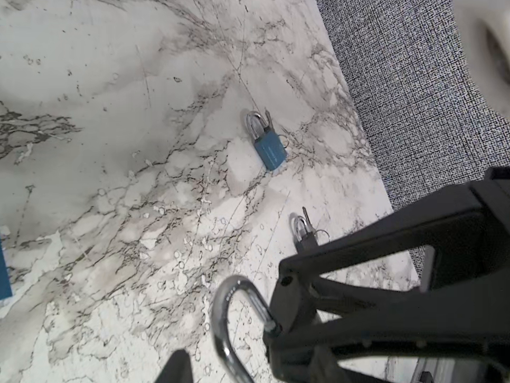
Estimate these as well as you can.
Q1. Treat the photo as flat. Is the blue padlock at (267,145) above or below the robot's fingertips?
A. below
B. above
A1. B

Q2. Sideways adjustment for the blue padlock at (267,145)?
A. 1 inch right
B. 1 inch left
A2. A

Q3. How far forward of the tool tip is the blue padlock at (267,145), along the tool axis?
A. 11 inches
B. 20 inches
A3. A

